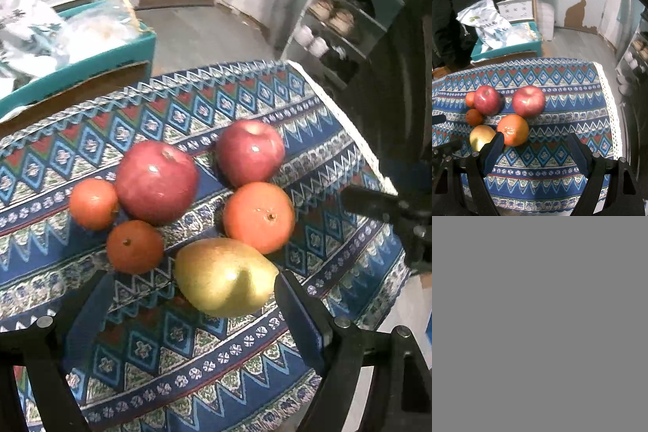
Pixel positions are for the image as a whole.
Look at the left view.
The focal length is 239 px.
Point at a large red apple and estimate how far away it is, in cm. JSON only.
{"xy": [157, 183], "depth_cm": 17.4}
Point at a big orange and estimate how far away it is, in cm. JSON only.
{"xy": [259, 217], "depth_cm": 18.9}
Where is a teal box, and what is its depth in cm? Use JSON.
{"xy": [70, 78], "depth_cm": 32.2}
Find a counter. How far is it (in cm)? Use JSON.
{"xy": [330, 132], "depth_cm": 30.0}
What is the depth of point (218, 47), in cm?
99.6
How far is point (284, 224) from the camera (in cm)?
19.0
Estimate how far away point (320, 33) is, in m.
0.711
